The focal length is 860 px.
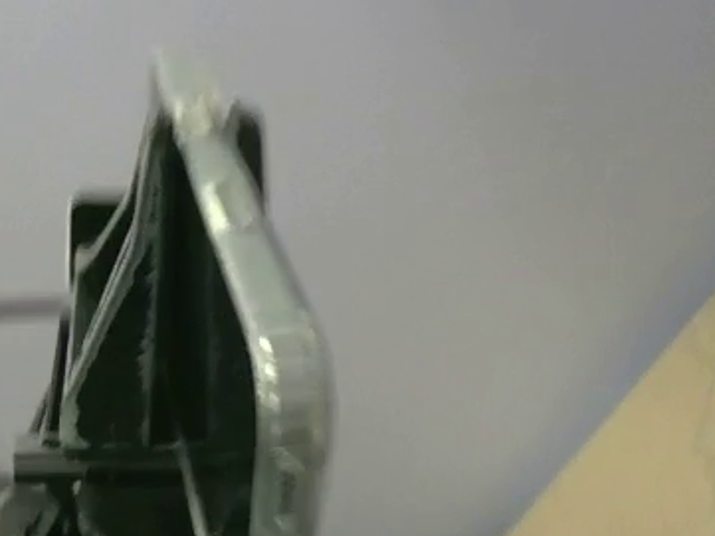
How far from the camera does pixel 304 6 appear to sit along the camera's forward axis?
2.111ft

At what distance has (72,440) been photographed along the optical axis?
20.5cm

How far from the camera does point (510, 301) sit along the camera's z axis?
728 mm

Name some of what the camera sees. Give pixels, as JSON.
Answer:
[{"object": "case", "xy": [274, 364]}]

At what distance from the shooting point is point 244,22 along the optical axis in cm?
64.1

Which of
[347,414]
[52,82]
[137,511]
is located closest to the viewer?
[137,511]

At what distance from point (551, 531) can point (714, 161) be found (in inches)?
12.78

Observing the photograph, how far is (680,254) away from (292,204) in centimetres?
32.7

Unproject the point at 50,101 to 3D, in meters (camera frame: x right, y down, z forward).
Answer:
(-0.227, -0.122, 0.639)

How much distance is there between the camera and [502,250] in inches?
28.12

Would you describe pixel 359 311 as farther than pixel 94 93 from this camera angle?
Yes

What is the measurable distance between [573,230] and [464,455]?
22.1cm

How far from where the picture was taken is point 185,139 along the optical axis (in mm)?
172

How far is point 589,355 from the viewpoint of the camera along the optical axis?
29.55 inches

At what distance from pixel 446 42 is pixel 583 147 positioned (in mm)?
138

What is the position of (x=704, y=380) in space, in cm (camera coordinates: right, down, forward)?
(24.6, 8.1, 61.6)

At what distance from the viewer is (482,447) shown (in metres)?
0.767

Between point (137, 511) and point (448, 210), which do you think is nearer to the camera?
point (137, 511)
